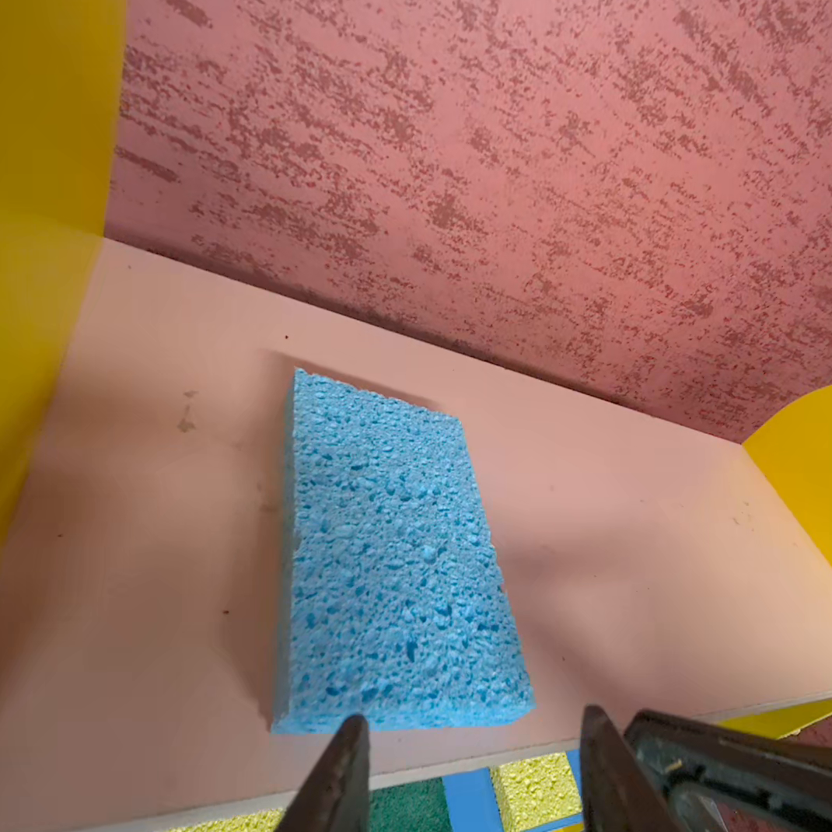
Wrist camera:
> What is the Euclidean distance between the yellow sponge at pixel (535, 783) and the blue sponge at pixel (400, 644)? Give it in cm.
36.6 centimeters
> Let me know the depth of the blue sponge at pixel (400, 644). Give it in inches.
6.0 inches
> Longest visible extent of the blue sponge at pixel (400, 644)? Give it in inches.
4.6 inches
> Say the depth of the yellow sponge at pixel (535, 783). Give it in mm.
439 millimeters
